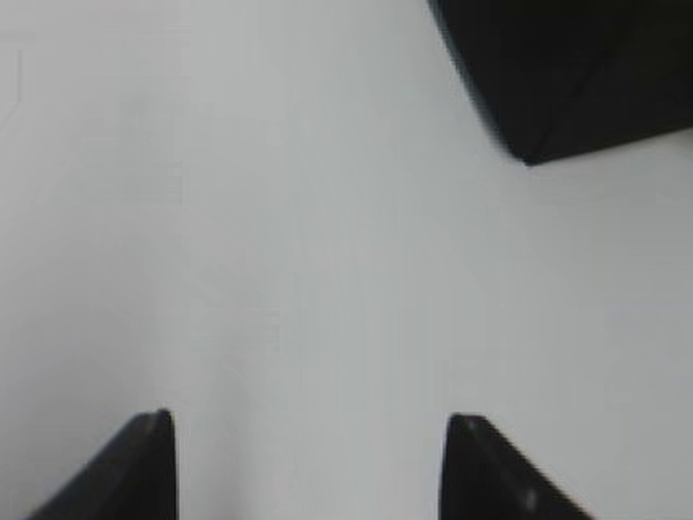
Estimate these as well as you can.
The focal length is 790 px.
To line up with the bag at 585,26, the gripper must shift right.
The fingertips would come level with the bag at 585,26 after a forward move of 20.1 centimeters.
